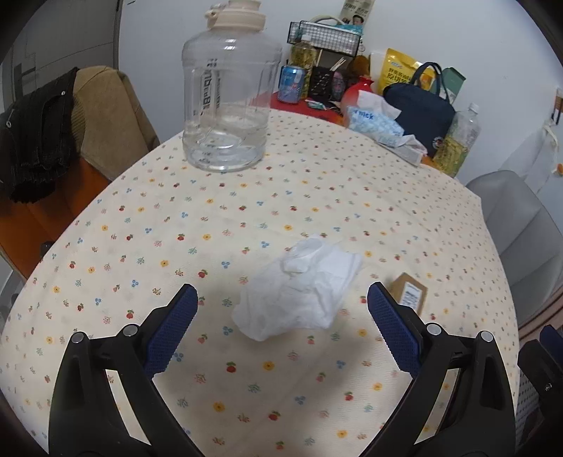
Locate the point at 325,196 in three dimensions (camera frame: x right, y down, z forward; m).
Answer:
(0.056, -0.037, 0.270)

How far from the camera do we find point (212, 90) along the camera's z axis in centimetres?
19.5

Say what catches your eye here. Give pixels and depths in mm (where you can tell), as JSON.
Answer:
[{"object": "crumpled white tissue", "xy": [298, 288], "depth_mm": 154}, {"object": "large clear water jug", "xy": [225, 91]}, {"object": "table", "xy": [317, 196], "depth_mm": 267}]

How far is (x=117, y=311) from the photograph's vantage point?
0.13 m

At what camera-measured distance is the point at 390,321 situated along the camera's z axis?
83mm

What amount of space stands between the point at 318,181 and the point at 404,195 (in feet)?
0.52

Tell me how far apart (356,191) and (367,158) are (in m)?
0.14

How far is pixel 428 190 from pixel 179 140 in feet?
1.54

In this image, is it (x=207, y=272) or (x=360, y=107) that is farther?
(x=360, y=107)

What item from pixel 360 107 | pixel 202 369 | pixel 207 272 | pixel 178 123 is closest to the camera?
pixel 202 369

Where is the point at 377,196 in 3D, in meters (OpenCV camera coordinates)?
(0.139, -0.041, 0.291)

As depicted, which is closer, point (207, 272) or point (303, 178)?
point (207, 272)

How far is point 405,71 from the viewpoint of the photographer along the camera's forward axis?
0.50 m

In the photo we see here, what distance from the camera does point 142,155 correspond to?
353mm

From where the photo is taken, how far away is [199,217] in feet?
0.69

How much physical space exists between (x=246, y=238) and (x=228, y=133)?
0.13m

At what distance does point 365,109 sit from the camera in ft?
1.43

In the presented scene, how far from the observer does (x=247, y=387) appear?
0.377 ft
